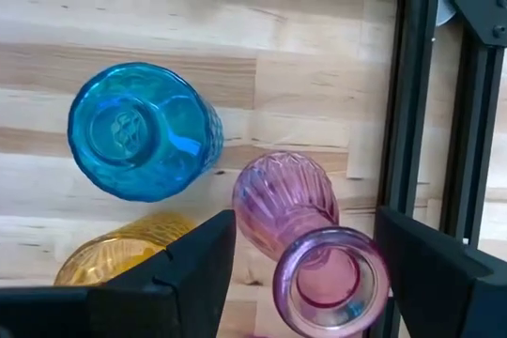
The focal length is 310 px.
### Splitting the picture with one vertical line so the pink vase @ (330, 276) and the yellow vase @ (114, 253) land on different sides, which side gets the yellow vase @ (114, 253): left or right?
Left.

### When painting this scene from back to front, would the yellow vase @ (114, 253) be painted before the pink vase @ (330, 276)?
Yes.

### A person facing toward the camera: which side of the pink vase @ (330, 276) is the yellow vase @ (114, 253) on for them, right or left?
Right.

